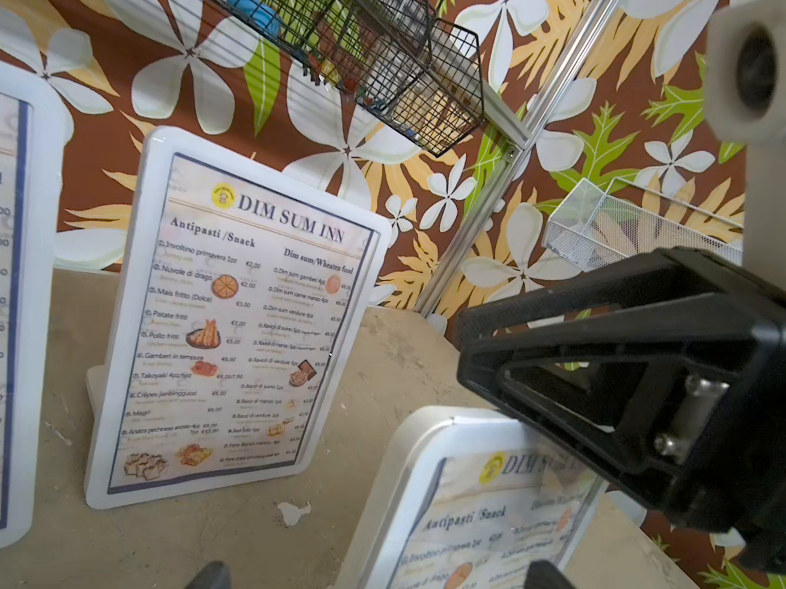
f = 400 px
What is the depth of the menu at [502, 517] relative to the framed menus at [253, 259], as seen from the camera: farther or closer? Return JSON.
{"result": "closer"}
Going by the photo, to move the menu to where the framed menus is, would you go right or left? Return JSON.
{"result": "left"}
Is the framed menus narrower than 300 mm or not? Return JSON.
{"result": true}
